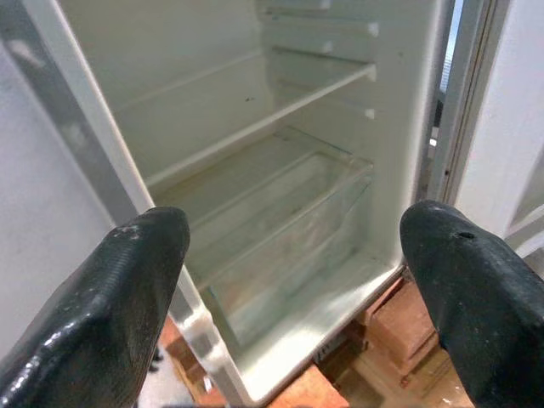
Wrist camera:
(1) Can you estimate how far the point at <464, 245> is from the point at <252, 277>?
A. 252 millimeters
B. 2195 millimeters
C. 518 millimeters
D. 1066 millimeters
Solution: C
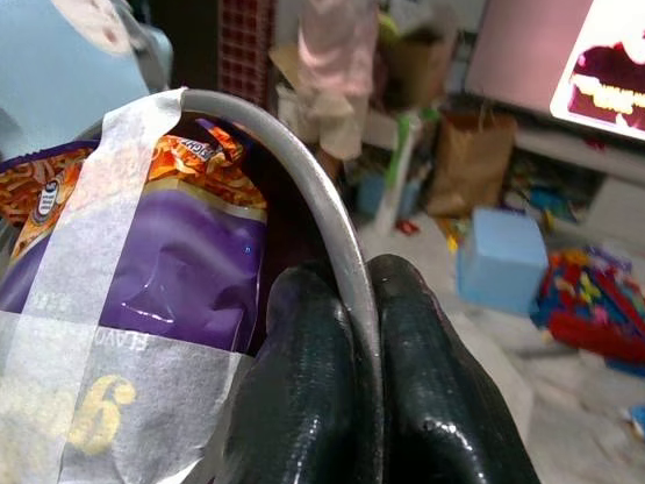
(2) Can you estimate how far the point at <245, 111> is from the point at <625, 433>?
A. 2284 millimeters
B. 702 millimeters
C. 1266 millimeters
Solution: C
